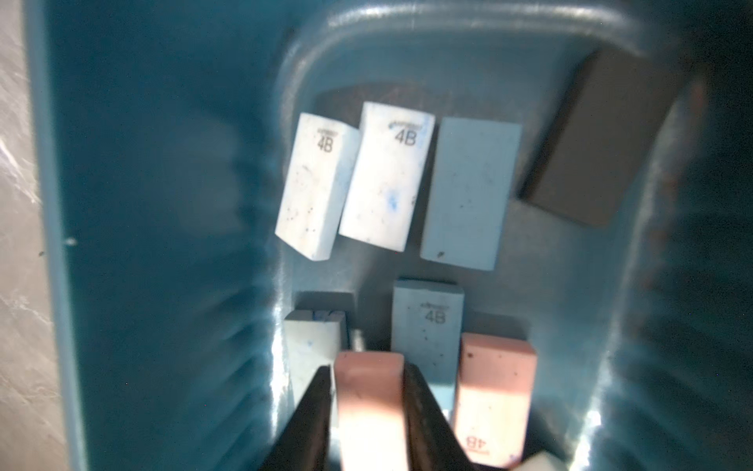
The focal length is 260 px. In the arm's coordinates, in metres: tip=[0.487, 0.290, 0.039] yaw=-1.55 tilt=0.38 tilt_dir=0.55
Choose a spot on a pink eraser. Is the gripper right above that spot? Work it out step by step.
Pink eraser: pixel (498, 362)
Where the gripper would land: (369, 380)
Offset right in the image ≈ 0.045 m
Offset up in the image ≈ 0.008 m
Image right, in the arm's axes = (cos(yaw), sin(yaw)) = (cos(-1.55), sin(-1.55)) = (0.021, -1.000)
Image up, in the arm's axes = (-sin(yaw), cos(yaw)) = (1.000, 0.021)
Move = offset right × image right + offset up × image up = 0.045 × (0.021, -1.000) + 0.008 × (1.000, 0.021) = (0.009, -0.045) m
Goal = tip + move = (0.487, 0.290) + (0.009, -0.045) = (0.496, 0.245) m
Distance to move = √(0.009² + (-0.045)²) = 0.046 m
Lined up (within 0.02 m)? 0.046 ≥ 0.02, so no
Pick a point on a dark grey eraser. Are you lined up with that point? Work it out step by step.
Dark grey eraser: pixel (623, 90)
Where the gripper would land: (369, 380)
Offset right in the image ≈ 0.072 m
Offset up in the image ≈ 0.091 m
Image right, in the arm's axes = (cos(yaw), sin(yaw)) = (cos(-1.55), sin(-1.55)) = (0.021, -1.000)
Image up, in the arm's axes = (-sin(yaw), cos(yaw)) = (1.000, 0.021)
Move = offset right × image right + offset up × image up = 0.072 × (0.021, -1.000) + 0.091 × (1.000, 0.021) = (0.093, -0.070) m
Goal = tip + move = (0.487, 0.290) + (0.093, -0.070) = (0.580, 0.220) m
Distance to move = √(0.093² + (-0.070)²) = 0.116 m
Lined up (within 0.02 m)? 0.116 ≥ 0.02, so no
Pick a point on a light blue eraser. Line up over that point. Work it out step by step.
Light blue eraser: pixel (477, 146)
Where the gripper would land: (369, 380)
Offset right in the image ≈ 0.033 m
Offset up in the image ≈ 0.077 m
Image right, in the arm's axes = (cos(yaw), sin(yaw)) = (cos(-1.55), sin(-1.55)) = (0.021, -1.000)
Image up, in the arm's axes = (-sin(yaw), cos(yaw)) = (1.000, 0.021)
Move = offset right × image right + offset up × image up = 0.033 × (0.021, -1.000) + 0.077 × (1.000, 0.021) = (0.078, -0.031) m
Goal = tip + move = (0.487, 0.290) + (0.078, -0.031) = (0.565, 0.259) m
Distance to move = √(0.078² + (-0.031)²) = 0.084 m
Lined up already (within 0.02 m)? 0.084 ≥ 0.02, so no
